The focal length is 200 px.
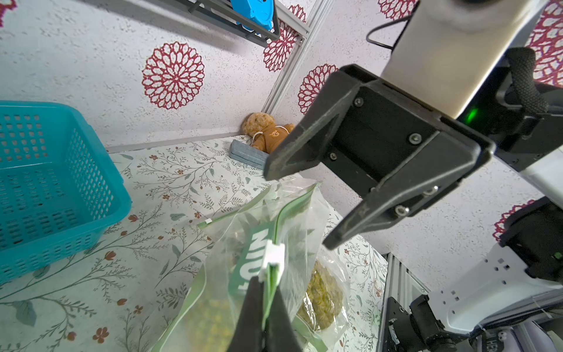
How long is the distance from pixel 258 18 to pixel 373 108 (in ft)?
1.357

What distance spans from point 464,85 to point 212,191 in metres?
0.493

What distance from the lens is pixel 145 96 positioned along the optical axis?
47.1 centimetres

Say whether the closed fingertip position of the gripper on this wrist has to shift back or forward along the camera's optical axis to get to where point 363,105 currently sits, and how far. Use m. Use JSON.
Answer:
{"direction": "forward", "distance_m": 0.028}

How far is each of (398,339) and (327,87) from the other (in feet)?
1.985

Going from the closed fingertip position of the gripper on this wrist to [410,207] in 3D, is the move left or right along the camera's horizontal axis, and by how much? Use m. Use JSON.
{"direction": "right", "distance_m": 0.090}

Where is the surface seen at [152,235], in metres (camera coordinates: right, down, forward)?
(-0.219, 0.110, 0.375)

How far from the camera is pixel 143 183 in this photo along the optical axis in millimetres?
441

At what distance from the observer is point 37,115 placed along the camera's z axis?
322 mm

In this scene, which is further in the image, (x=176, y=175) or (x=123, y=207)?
(x=176, y=175)

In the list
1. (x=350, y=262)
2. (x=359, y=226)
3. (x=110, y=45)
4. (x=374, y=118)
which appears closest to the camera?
(x=359, y=226)

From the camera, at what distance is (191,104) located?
0.587 m

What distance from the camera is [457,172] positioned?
0.323ft

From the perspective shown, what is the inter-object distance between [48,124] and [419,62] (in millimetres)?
512

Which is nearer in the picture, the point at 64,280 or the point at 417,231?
the point at 64,280

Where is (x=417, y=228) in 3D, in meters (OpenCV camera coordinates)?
(0.518, 0.175, 0.681)

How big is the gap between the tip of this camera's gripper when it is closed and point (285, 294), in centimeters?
12.4

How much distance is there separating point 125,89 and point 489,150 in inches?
22.06

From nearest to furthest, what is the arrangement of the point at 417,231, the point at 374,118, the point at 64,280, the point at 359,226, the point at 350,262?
1. the point at 359,226
2. the point at 374,118
3. the point at 64,280
4. the point at 350,262
5. the point at 417,231

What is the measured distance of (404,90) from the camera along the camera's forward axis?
12.0cm

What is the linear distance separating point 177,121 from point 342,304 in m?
0.592

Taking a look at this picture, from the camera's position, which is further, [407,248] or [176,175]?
[407,248]

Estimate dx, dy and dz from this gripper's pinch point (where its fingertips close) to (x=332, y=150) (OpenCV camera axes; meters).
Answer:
(0.050, -0.068, 0.056)

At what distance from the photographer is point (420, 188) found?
9.9 centimetres

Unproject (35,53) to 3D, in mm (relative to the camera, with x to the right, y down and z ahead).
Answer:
(-357, -175, 301)

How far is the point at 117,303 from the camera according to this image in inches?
11.36

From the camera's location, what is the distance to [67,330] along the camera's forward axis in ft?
0.819
